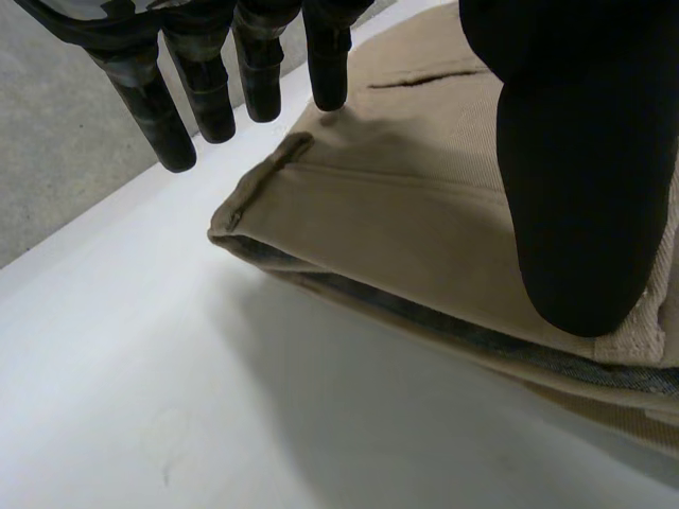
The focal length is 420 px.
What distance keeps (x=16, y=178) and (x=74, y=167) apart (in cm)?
6.4

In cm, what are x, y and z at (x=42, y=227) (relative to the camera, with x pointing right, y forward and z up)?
(-38.6, 53.5, 4.0)

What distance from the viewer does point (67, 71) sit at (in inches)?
19.99

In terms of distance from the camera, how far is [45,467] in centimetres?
17.9

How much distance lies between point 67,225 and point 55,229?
20 millimetres

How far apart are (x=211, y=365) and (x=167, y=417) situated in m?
0.026

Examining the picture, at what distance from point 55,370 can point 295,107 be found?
33.5 centimetres

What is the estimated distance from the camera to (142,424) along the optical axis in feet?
0.562

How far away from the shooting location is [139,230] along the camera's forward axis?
37.3 centimetres

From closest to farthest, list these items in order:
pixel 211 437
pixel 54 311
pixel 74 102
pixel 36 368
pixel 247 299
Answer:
pixel 211 437
pixel 247 299
pixel 36 368
pixel 54 311
pixel 74 102

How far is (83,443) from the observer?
0.179m

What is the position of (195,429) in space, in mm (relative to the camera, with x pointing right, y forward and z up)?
(-55, 157, -65)

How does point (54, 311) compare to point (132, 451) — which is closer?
point (132, 451)

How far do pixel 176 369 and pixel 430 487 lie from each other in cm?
12.7

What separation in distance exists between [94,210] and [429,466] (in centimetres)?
55.2

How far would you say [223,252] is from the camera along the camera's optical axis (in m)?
0.261

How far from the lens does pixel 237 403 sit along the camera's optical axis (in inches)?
6.22

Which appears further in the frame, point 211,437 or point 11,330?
point 11,330

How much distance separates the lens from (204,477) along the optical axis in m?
0.140

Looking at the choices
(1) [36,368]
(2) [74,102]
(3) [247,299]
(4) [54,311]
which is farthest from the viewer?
(2) [74,102]

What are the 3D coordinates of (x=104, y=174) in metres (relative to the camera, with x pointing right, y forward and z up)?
(-0.319, 0.560, 0.113)

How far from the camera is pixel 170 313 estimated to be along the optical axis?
23.3cm

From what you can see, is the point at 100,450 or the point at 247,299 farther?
the point at 247,299
